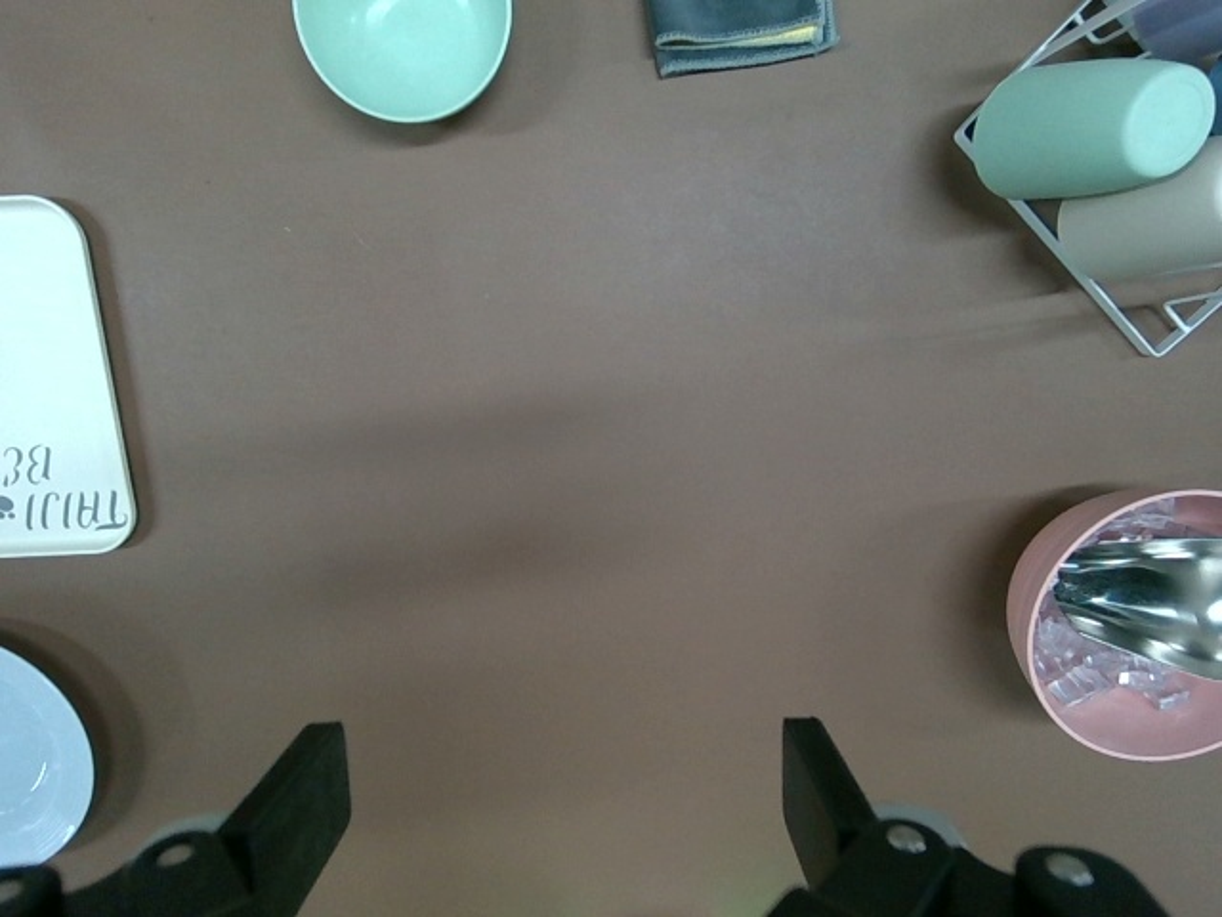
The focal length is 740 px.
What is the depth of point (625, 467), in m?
0.564
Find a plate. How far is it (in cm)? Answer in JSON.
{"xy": [65, 486], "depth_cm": 56.6}
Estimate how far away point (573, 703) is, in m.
0.605
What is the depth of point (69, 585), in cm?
58.6
